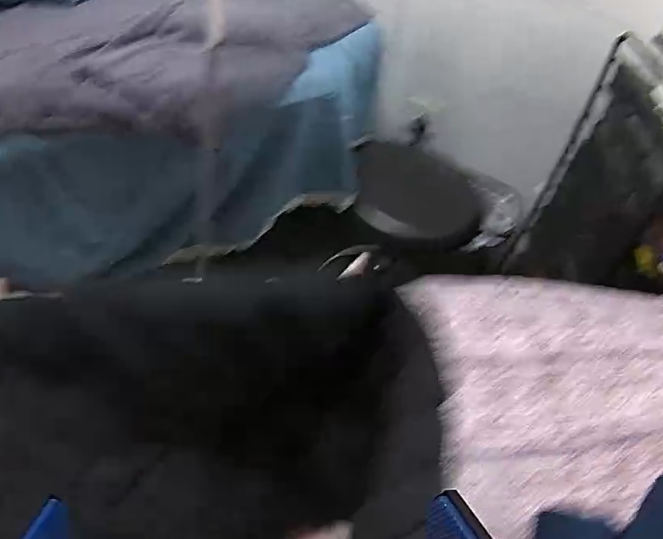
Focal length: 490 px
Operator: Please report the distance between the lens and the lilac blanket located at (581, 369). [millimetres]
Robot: 466
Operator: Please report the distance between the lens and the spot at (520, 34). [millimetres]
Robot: 1040
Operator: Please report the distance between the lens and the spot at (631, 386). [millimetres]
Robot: 461
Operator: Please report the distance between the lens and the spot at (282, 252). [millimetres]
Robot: 958
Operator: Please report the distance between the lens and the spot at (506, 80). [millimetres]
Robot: 1129
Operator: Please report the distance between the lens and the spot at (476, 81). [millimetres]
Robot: 1157
